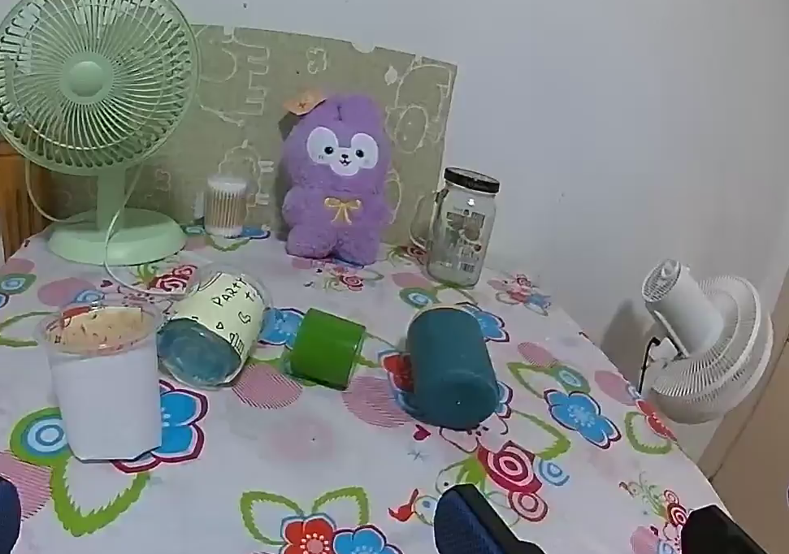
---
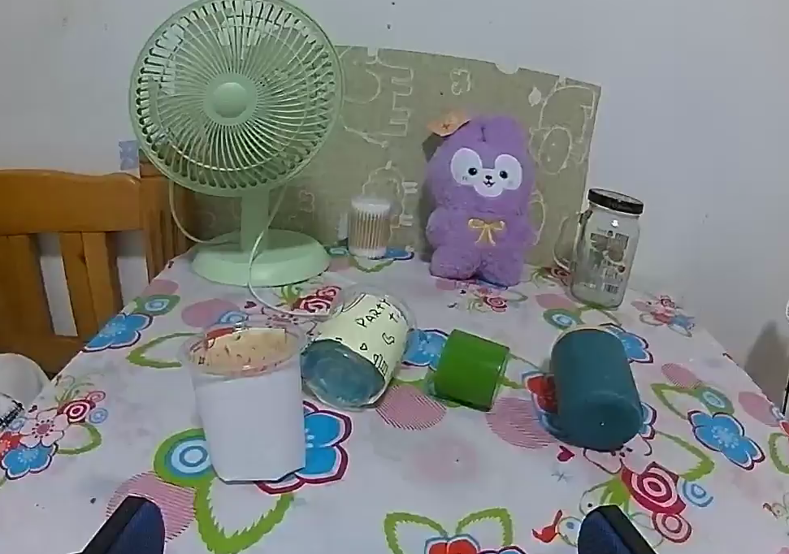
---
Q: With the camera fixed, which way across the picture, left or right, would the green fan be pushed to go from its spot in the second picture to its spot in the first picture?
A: Left
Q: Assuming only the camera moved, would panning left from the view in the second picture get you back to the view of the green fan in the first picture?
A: No
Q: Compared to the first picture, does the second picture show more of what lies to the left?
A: Yes
